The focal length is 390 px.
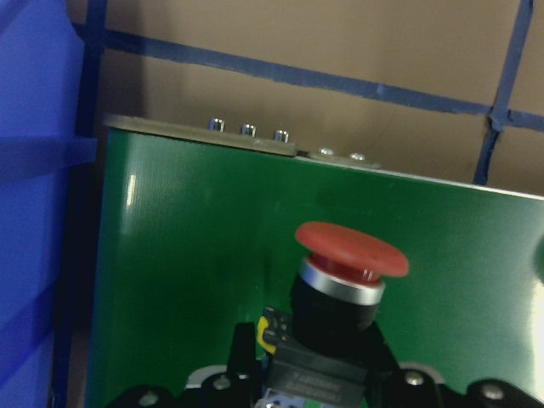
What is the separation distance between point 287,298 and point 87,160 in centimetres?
13.2

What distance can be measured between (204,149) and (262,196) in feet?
0.103

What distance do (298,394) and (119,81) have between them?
188 mm

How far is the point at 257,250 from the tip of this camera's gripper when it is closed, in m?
0.045

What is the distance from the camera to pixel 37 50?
0.514ft

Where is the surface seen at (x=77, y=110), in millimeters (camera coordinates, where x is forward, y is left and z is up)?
(219, 109, 53)

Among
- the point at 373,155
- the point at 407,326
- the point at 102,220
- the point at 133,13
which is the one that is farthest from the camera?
the point at 373,155

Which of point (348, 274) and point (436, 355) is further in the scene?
point (436, 355)

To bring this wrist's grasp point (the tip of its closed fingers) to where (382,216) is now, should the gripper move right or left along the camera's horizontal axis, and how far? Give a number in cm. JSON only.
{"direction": "right", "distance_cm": 3.6}

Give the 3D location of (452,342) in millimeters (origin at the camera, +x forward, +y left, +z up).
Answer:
(193, -87, -67)

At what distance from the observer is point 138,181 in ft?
0.536

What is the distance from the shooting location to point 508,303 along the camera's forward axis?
0.192 metres

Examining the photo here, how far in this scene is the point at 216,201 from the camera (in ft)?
0.552

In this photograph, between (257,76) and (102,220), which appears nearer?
(102,220)

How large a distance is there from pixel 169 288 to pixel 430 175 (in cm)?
17.5

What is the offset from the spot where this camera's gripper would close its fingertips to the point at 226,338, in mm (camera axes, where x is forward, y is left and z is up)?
(19, 34, -3)

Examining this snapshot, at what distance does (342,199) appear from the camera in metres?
0.174

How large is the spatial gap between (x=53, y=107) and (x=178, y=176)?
7.4cm

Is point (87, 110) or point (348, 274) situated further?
point (87, 110)

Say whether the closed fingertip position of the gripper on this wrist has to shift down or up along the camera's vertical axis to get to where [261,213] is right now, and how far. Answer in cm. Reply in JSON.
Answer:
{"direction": "up", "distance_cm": 5.4}

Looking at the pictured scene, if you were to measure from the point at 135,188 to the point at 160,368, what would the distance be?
82mm

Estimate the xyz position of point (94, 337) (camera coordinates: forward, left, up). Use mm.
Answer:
(173, 79, -58)

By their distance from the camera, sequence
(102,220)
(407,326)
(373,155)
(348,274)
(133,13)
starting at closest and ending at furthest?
(348,274), (102,220), (407,326), (133,13), (373,155)

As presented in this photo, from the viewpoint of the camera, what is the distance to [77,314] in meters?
0.239

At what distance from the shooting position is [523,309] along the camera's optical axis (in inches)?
7.64

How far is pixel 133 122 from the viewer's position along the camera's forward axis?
0.528ft

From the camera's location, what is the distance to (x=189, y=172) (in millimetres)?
165
